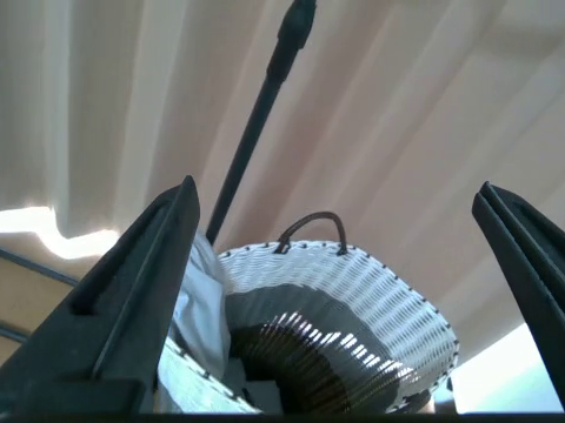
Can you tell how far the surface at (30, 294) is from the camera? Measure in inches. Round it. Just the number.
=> 34
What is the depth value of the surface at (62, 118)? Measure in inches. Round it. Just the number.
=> 31
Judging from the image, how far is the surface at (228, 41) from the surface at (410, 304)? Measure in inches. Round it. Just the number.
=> 23
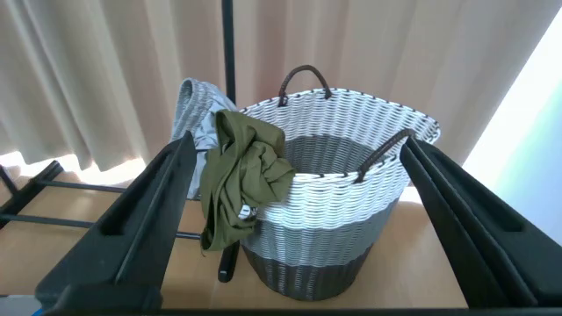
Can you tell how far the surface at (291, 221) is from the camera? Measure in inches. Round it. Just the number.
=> 20
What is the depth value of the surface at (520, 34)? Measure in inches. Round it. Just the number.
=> 28
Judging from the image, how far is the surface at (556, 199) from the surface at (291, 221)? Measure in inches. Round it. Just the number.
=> 25
